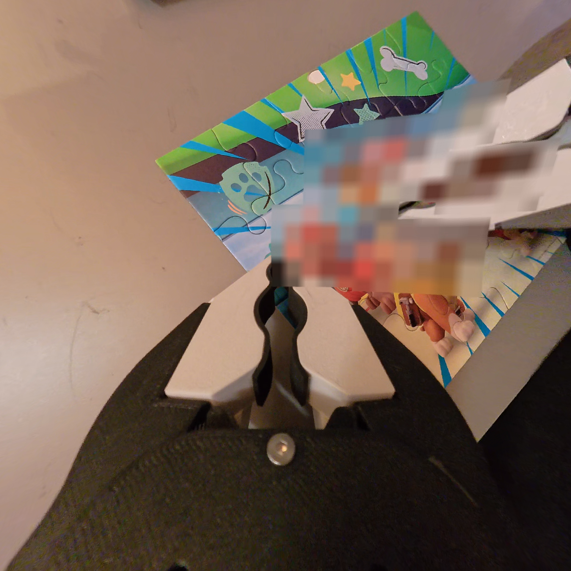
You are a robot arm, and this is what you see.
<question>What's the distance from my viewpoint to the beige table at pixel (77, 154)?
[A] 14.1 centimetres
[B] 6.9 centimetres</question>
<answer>A</answer>
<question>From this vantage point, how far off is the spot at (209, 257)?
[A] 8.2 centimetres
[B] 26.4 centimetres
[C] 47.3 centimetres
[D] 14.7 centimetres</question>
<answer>D</answer>
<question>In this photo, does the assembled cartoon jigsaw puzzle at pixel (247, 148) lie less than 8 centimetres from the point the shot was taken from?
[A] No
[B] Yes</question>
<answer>A</answer>
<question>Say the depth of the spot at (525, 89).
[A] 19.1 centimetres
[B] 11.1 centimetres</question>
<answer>B</answer>
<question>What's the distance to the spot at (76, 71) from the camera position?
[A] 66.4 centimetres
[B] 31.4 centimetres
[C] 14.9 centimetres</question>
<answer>C</answer>
